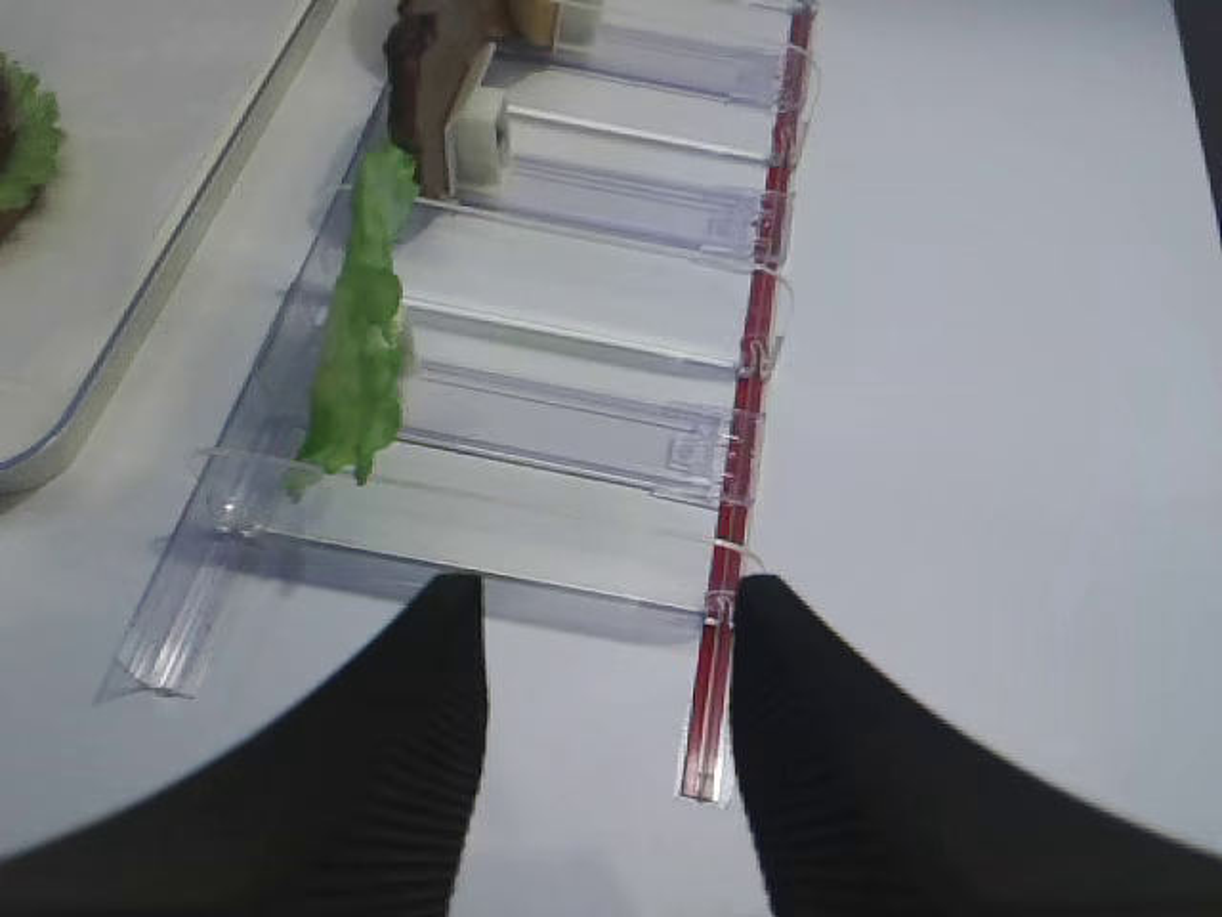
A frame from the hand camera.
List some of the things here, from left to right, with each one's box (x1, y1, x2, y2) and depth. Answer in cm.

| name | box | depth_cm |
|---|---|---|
| green lettuce leaf | [0, 53, 65, 210] | 36.2 |
| white tray | [0, 0, 332, 493] | 41.5 |
| brown toy food piece | [0, 78, 34, 243] | 36.6 |
| green lettuce leaf | [298, 141, 418, 483] | 26.7 |
| brown toy food piece | [384, 0, 558, 197] | 33.0 |

